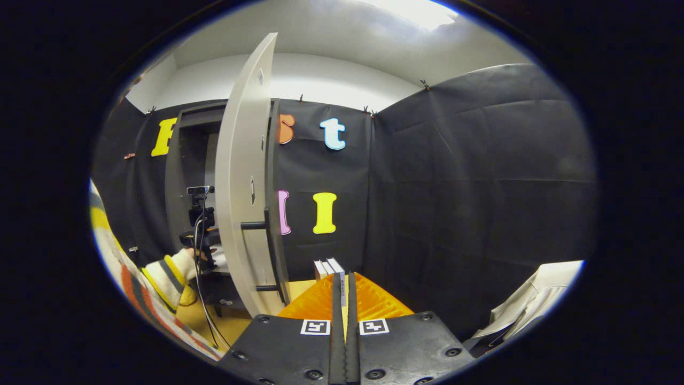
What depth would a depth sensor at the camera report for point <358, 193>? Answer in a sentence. The depth is 27.6 inches.
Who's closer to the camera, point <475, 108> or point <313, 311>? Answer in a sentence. Point <313, 311> is nearer the lens.
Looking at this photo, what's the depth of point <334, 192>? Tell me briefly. Maybe 26.0 inches.
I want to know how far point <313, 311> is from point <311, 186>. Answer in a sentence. My estimate is 22.6 inches.
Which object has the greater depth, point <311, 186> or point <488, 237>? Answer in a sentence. My answer is point <311, 186>.
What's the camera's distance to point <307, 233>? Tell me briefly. Close to 24.6 inches.
